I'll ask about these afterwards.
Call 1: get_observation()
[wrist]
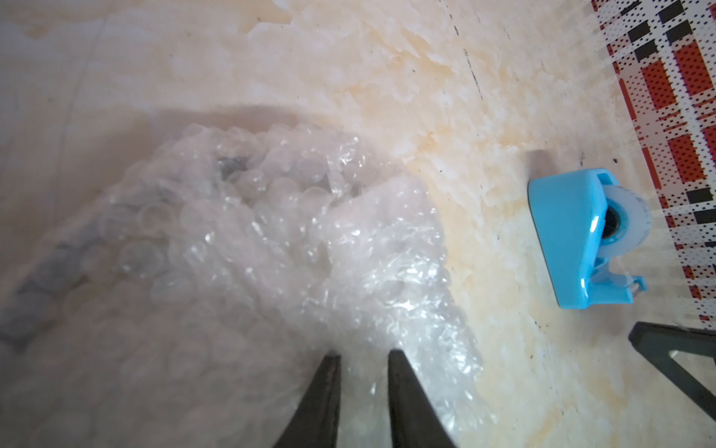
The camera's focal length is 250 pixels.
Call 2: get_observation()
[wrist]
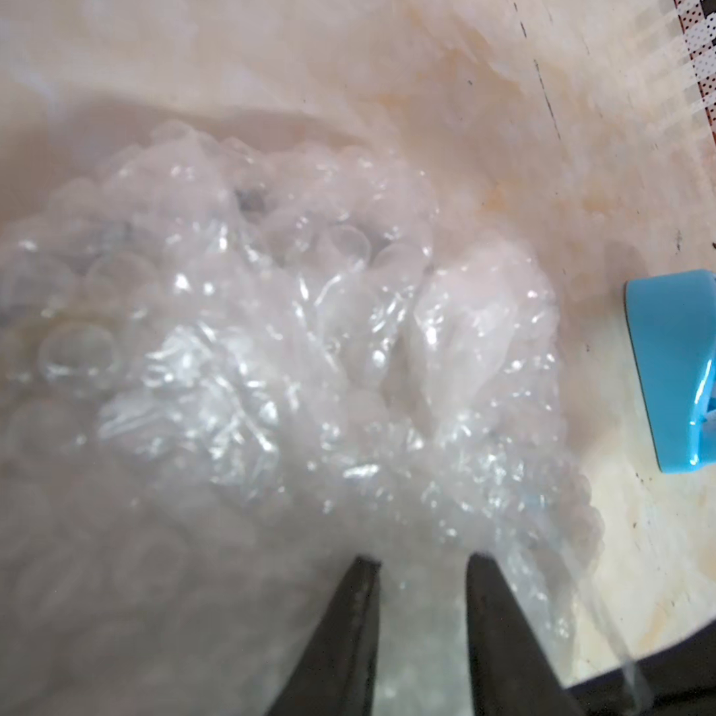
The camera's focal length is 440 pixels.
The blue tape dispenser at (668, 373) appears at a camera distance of 232 mm.
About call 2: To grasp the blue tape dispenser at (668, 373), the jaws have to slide right.
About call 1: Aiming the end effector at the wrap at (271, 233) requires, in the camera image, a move up.
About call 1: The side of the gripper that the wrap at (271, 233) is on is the left.
